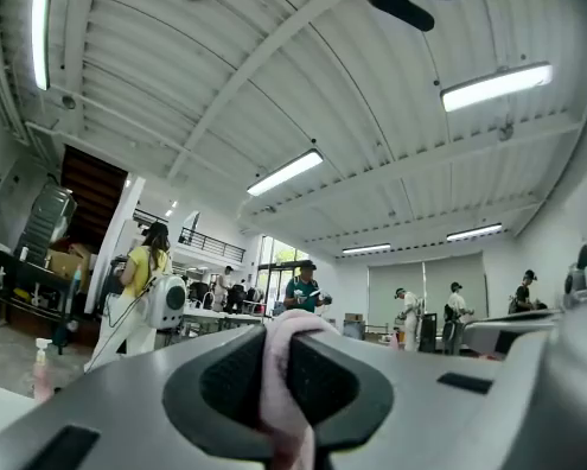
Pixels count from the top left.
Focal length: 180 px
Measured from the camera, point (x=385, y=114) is 156 cm away.
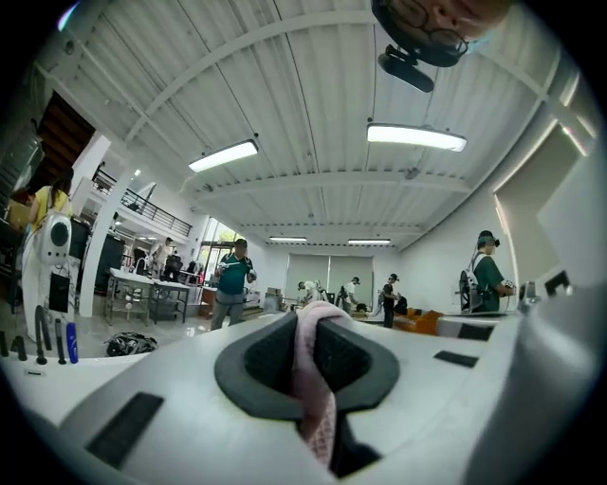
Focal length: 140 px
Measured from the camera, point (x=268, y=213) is 377 cm away.
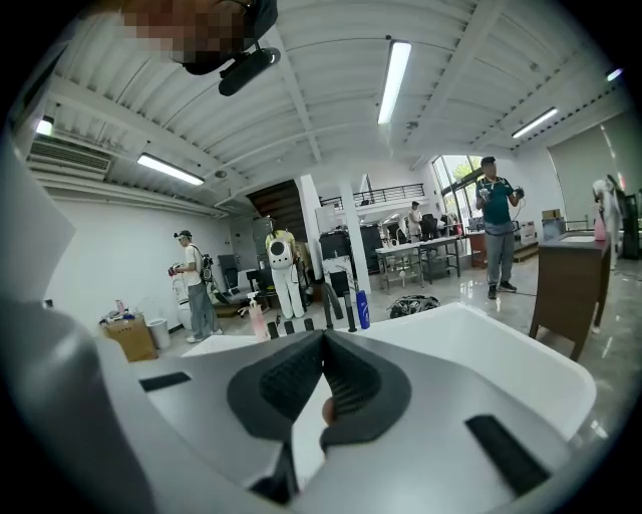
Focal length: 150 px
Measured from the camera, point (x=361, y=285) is 285 cm away.
